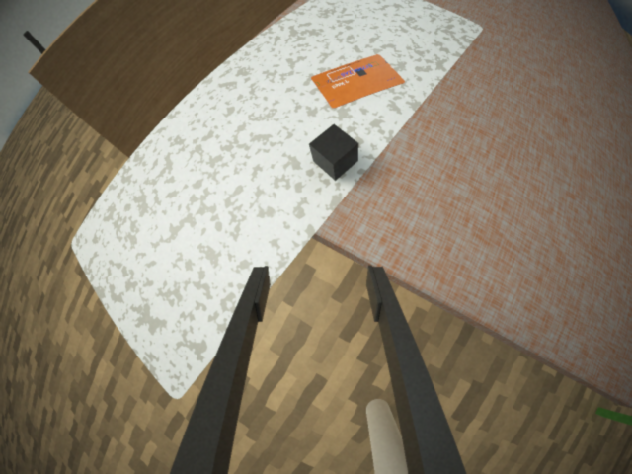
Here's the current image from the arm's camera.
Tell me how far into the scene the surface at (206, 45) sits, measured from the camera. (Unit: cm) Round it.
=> roughly 59 cm
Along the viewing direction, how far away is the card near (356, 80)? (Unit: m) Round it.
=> roughly 0.27 m
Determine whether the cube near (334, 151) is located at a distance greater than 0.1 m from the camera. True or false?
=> true
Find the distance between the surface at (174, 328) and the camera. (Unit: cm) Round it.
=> roughly 22 cm
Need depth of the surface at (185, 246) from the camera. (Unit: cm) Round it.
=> roughly 24 cm
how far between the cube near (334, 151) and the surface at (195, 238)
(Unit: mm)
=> roughly 141 mm
